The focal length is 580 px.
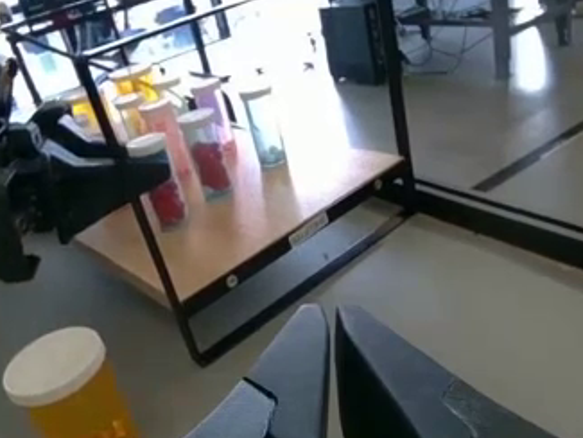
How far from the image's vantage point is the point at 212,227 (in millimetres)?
394

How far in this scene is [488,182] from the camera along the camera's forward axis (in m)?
2.097

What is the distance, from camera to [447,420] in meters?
0.064

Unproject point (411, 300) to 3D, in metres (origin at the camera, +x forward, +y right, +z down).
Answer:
(0.349, 0.072, 0.049)

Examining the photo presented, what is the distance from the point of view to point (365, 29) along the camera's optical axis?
10.661ft

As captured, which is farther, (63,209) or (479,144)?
(479,144)

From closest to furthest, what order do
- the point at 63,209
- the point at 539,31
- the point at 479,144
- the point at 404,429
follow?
1. the point at 404,429
2. the point at 63,209
3. the point at 479,144
4. the point at 539,31

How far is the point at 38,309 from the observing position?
440 mm

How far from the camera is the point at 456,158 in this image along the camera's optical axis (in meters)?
2.342

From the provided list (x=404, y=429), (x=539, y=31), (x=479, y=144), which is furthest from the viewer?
(x=539, y=31)

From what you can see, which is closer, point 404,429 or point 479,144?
point 404,429

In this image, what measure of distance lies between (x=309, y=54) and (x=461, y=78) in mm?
1020

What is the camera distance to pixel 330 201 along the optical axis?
0.386 m

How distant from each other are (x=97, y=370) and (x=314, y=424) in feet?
0.722

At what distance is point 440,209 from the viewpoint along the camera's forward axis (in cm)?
41.6

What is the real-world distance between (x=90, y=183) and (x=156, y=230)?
0.059 meters

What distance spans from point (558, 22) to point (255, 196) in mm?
3626

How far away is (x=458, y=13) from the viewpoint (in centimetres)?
351.7

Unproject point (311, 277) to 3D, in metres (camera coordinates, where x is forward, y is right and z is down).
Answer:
(0.394, 0.013, 0.040)

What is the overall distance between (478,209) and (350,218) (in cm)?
9.8

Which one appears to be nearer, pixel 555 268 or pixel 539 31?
pixel 555 268

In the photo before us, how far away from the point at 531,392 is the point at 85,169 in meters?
0.284

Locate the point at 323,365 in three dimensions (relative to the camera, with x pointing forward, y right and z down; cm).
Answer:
(7.9, 0.4, 2.0)
